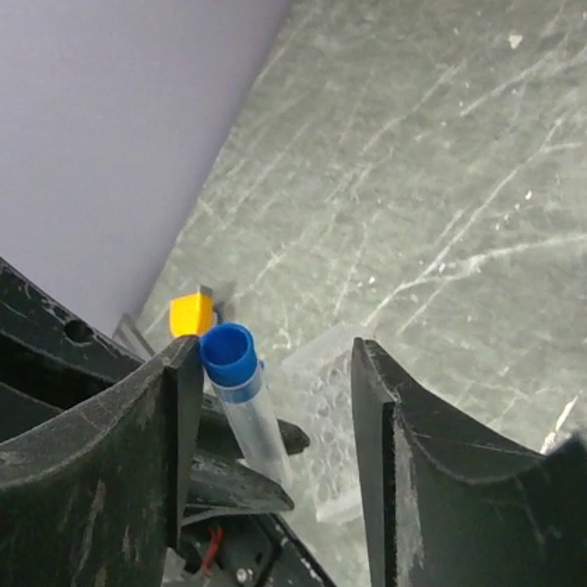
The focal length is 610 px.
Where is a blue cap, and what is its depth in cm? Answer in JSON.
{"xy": [227, 343], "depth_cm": 14.6}
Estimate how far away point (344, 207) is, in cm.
56.1
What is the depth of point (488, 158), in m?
0.47
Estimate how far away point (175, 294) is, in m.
0.72
